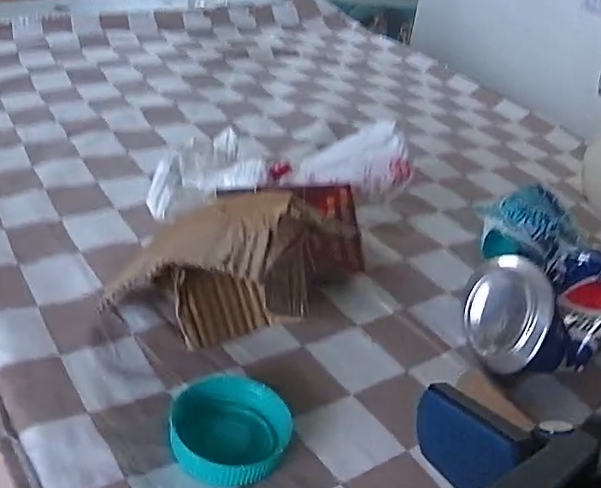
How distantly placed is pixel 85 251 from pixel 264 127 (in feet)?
0.821

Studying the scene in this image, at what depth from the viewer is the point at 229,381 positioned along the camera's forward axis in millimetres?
270

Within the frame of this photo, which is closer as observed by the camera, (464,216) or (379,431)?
(379,431)

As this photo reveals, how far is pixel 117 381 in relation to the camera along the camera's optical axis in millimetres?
276

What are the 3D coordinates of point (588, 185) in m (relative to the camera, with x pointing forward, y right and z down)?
(0.551, 0.270, -0.053)

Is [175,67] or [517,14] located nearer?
[175,67]

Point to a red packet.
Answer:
(332,233)

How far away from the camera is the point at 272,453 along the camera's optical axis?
24.3 centimetres

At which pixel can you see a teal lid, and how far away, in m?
[229,430], 0.261 m

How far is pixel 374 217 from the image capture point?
17.90 inches

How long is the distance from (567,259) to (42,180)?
0.348 metres

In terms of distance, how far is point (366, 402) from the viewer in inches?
11.63

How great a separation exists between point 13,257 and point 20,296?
36 millimetres

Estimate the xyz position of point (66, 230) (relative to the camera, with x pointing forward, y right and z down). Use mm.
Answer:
(372, -142, -8)

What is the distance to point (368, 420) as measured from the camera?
284mm

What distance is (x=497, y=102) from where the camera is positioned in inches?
29.78

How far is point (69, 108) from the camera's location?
53.4 centimetres

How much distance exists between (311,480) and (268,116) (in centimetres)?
39.9

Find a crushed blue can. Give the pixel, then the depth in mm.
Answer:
(545, 310), 300 mm

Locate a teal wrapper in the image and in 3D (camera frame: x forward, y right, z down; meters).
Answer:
(528,216), at (0.396, 0.149, -0.017)

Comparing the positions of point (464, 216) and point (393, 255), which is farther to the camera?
point (464, 216)

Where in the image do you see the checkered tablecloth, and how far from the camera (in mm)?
(79, 97), 557 mm
